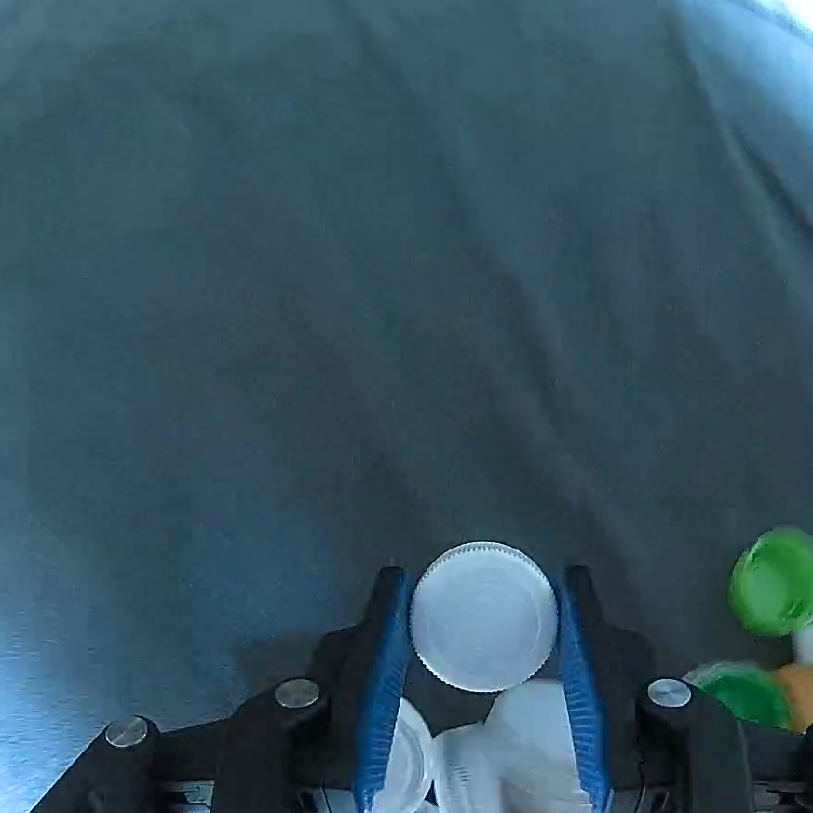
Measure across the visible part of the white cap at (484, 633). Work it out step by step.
Physical size ≈ 3.1 cm
Edges: (484, 542), (484, 693)
Size in the image = 693 − 542 = 151 px
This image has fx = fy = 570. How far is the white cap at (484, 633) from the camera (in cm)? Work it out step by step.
Depth = focal length × physical size / size in the image = 570 × 3.1 / 151 = 11.7 cm
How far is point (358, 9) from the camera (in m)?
0.257
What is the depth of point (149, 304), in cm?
19.9
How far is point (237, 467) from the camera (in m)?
0.190
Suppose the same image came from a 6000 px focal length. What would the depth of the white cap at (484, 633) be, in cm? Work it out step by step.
Depth = focal length × physical size / size in the image = 6000 × 3.1 / 151 = 123.2 cm
